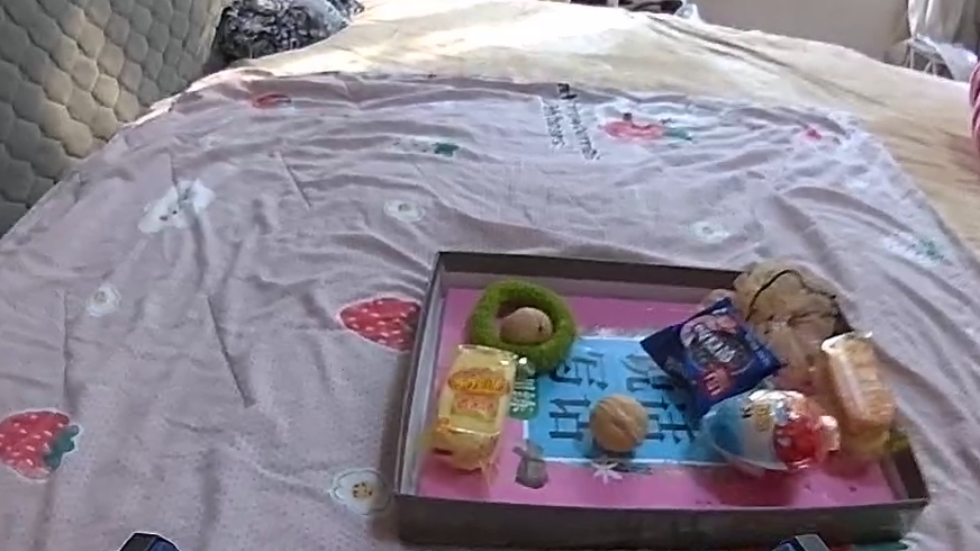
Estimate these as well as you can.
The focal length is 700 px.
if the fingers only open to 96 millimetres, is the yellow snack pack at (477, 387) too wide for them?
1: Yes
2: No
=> 2
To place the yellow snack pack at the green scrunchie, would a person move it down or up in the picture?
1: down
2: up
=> 2
